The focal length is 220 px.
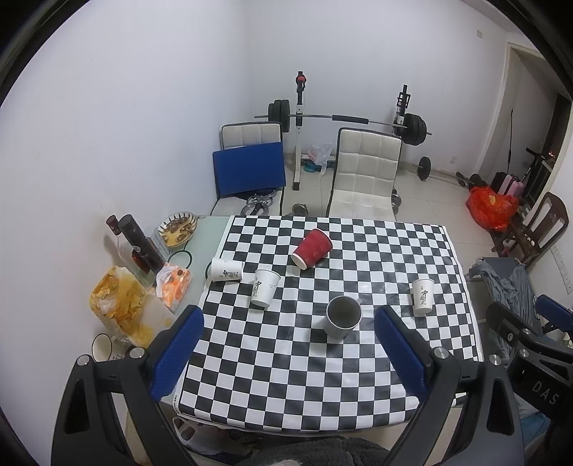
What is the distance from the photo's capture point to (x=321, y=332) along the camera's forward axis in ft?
1.791

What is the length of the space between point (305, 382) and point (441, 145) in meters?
2.901

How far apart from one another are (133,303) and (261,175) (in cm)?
112.8

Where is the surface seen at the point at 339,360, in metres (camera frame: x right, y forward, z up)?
(0.132, 0.493, -0.295)

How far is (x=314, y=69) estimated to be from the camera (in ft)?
5.373

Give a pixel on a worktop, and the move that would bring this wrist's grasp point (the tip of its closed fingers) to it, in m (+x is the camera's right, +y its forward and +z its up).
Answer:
(412, 404), offset (0.322, 0.256, -0.382)

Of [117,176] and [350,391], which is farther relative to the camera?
[117,176]

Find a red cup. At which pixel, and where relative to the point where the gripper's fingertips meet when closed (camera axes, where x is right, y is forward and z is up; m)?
(311,248), offset (0.070, 0.513, 0.020)

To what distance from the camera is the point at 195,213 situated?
110.1cm

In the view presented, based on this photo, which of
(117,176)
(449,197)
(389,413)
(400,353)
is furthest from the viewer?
(449,197)

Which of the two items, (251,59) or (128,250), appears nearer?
(128,250)

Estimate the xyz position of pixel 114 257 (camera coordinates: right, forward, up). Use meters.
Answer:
(-0.535, 0.529, -0.045)

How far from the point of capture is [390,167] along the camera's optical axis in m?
1.216

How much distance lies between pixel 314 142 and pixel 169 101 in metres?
1.868

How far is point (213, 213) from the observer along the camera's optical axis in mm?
1294

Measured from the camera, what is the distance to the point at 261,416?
403mm

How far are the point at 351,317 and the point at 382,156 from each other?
107.8 cm

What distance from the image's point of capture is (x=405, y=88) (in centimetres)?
143.6

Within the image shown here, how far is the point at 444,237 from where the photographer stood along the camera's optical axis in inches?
29.03
